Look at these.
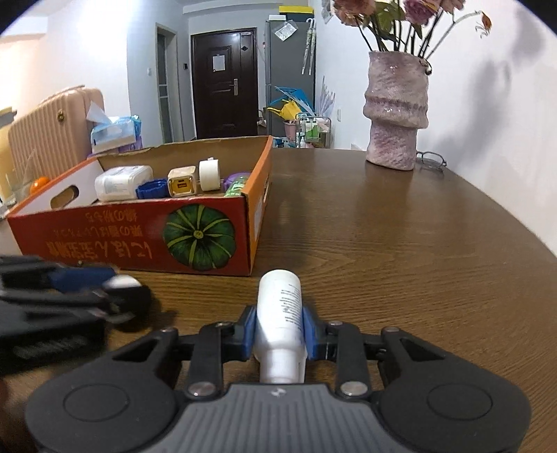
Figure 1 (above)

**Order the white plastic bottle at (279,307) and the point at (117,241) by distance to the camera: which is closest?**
the white plastic bottle at (279,307)

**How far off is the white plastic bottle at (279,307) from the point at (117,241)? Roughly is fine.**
154 mm

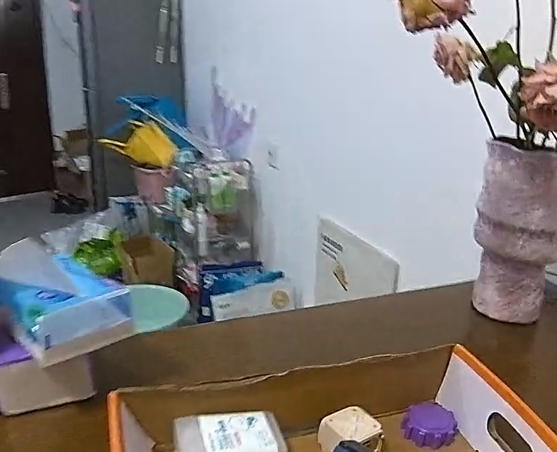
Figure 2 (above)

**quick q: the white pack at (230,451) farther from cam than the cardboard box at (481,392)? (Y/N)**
N

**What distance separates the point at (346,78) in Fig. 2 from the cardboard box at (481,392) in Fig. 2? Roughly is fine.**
1153 mm

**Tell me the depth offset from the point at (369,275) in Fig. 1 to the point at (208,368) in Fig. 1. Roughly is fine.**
-141 mm

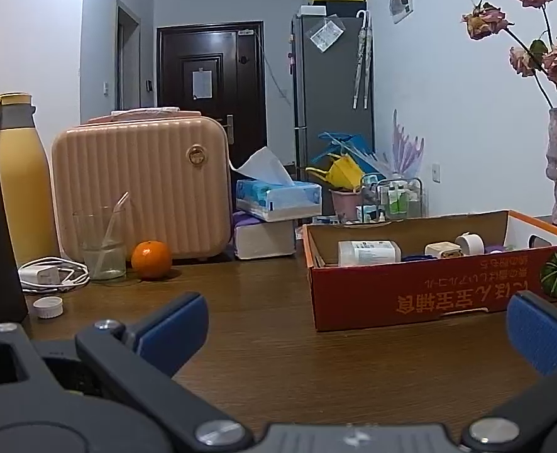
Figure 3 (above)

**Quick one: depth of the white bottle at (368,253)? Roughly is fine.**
615 mm

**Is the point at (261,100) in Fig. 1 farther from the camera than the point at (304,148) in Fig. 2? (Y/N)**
Y

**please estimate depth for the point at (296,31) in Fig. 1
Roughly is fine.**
2038 mm

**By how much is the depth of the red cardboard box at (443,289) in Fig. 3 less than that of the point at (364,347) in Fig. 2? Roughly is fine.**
153 mm

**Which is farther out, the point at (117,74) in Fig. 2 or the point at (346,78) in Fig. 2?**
the point at (117,74) in Fig. 2

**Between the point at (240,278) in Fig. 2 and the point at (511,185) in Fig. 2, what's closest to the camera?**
the point at (511,185) in Fig. 2

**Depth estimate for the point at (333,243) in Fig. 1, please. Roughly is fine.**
245 mm

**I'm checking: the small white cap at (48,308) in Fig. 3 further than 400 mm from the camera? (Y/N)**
Y

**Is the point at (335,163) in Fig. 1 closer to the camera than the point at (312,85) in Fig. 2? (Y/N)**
Y

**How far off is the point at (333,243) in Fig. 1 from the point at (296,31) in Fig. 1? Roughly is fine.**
2973 mm

